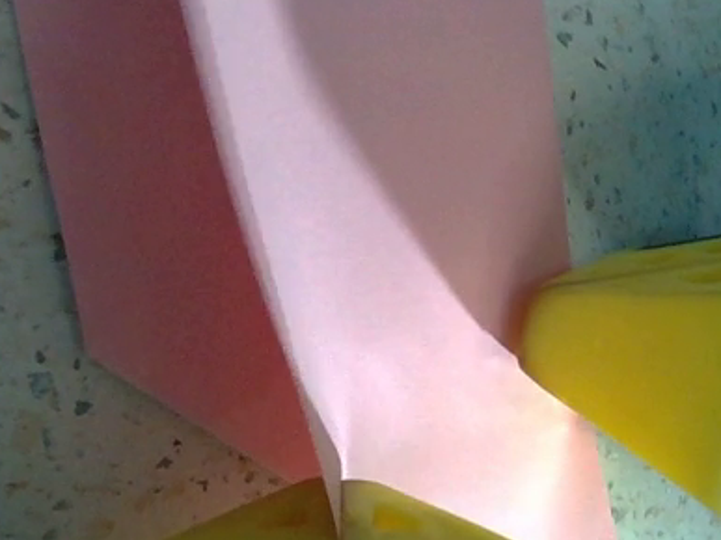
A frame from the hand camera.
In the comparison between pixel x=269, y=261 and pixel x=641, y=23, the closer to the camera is pixel x=269, y=261.
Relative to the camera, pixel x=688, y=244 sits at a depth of 150 mm.
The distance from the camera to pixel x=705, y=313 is 107 mm.
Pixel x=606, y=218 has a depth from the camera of 159 mm.
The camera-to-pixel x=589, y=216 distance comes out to 156 mm.
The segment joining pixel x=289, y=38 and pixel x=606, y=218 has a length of 83 mm.
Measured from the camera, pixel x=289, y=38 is 113 mm away.
